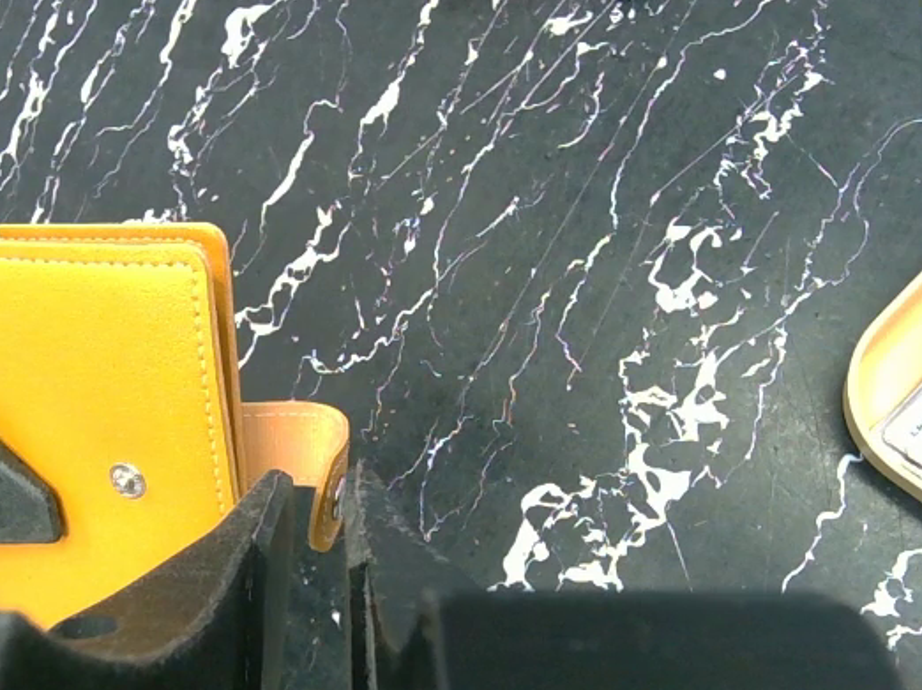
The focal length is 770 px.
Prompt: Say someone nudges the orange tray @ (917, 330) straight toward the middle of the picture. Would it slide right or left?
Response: left

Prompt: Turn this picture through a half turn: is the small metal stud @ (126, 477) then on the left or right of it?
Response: right

